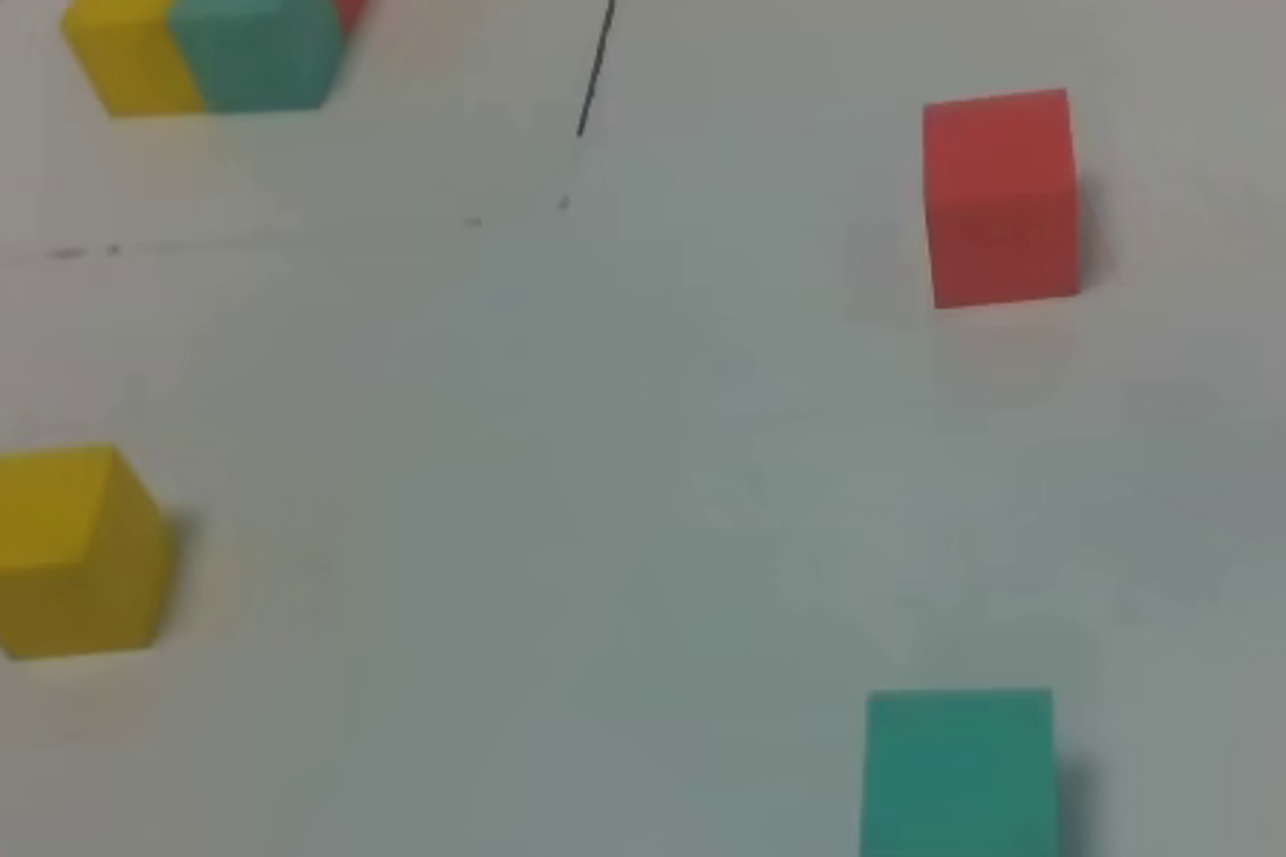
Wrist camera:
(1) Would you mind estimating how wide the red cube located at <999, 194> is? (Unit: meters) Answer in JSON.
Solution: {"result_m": 0.040}
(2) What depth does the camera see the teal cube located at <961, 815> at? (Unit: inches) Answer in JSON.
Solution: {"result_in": 14.3}
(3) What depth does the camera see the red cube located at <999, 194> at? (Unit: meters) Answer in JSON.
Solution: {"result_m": 0.465}
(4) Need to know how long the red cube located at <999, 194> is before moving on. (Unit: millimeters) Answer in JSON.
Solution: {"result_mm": 56}
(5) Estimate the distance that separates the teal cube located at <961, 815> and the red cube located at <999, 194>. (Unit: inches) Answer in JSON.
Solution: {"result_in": 7.4}
